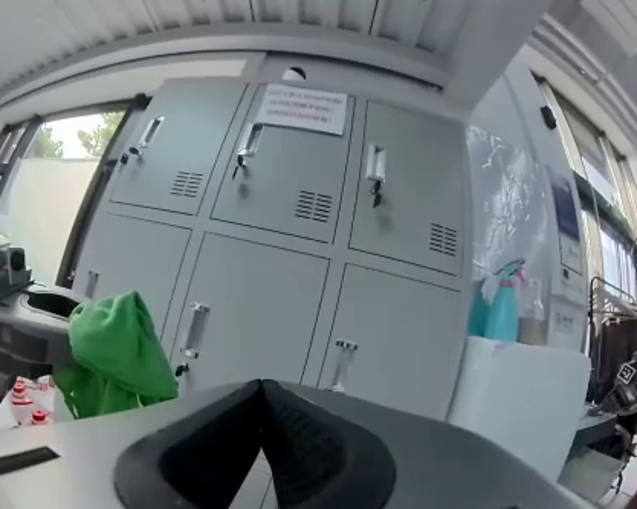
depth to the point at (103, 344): 0.094 m.
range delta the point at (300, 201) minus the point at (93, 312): 0.373 m.
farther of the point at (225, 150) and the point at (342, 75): The point at (342, 75).
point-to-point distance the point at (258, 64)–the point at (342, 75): 0.495 m.
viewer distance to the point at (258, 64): 1.148 m.
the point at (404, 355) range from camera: 0.435 m.
